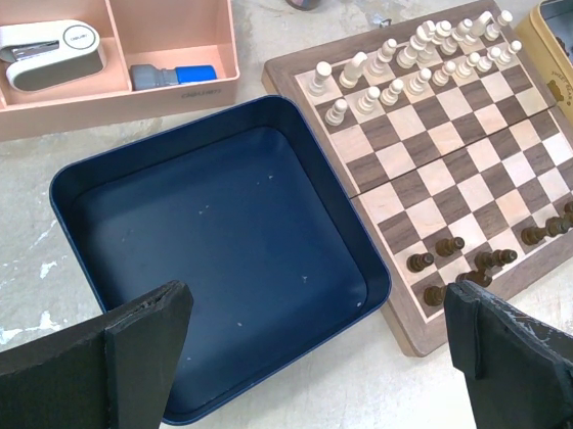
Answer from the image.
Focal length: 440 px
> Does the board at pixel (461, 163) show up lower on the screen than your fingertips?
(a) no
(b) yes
a
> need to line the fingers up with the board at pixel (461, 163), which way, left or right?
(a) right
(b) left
a
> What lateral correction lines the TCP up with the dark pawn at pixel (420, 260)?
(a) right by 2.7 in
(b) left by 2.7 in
a
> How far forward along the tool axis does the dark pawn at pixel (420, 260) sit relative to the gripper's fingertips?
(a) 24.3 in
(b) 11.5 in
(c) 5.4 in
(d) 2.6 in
c
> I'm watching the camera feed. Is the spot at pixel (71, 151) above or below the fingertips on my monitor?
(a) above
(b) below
a
